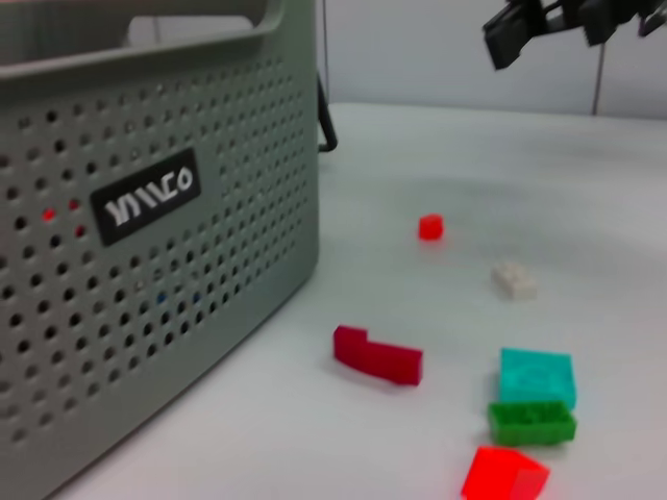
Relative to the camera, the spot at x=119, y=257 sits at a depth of 0.242 m.
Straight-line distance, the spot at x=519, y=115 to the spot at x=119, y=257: 0.711 m.
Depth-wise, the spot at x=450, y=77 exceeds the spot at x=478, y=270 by 0.484 m.
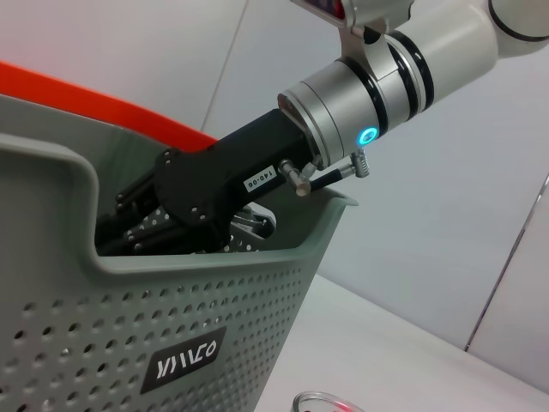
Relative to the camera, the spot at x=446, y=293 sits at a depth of 0.892 m.
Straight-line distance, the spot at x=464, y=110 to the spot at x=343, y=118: 0.649 m.
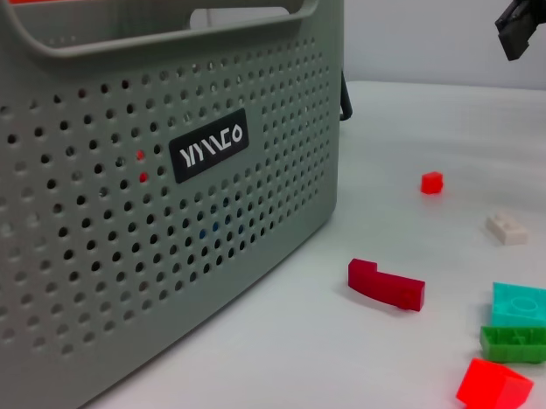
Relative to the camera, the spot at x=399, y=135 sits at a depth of 0.641 m.
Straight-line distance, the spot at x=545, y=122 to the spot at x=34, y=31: 0.568 m.
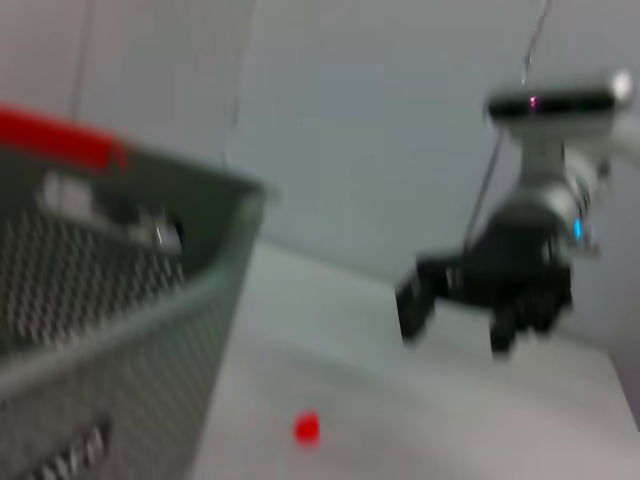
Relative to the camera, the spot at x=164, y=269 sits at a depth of 0.397 m.
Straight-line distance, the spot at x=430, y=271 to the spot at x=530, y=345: 0.472 m.
